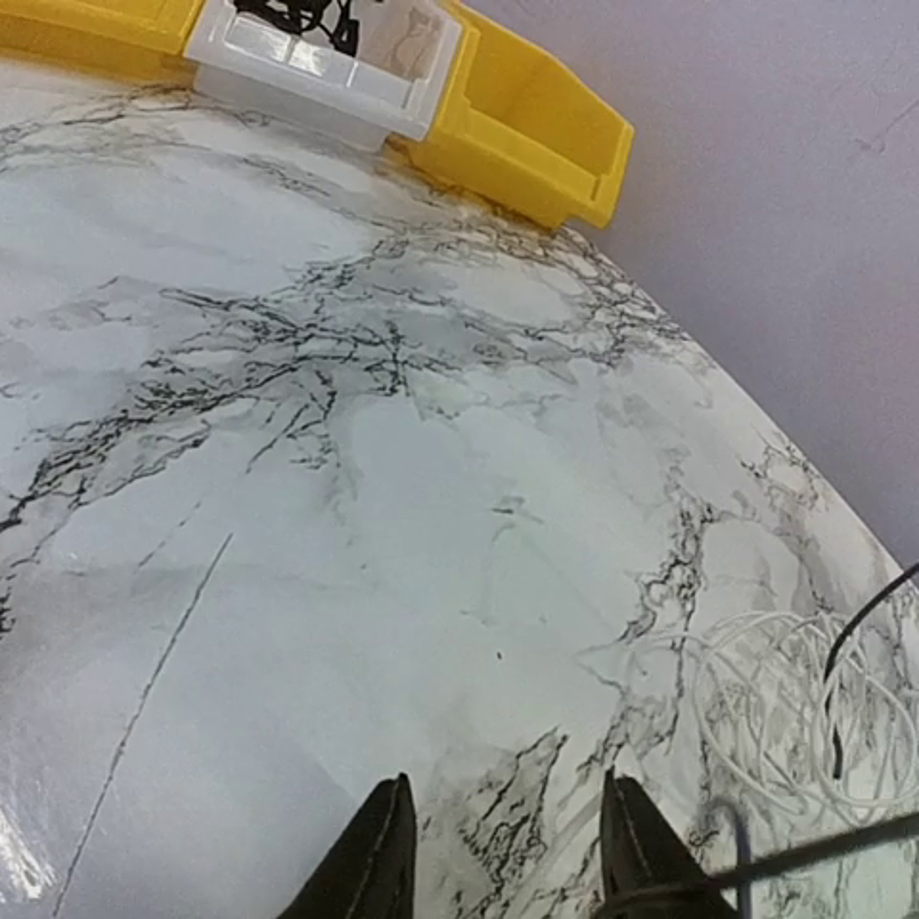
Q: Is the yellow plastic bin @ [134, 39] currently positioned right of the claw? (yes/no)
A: no
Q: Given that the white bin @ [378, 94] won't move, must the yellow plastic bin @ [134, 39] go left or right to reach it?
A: right
